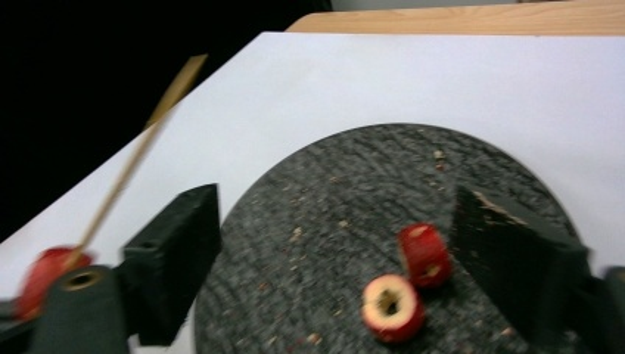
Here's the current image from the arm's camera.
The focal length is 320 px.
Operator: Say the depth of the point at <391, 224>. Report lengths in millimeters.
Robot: 196 mm.
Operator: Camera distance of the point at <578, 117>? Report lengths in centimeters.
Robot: 20.3 cm.
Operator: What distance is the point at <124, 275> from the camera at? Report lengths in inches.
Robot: 2.5 in.
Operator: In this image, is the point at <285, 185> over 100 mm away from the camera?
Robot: Yes.
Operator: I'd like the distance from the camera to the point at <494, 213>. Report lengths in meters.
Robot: 0.079 m.
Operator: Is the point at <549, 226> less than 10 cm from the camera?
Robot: Yes.
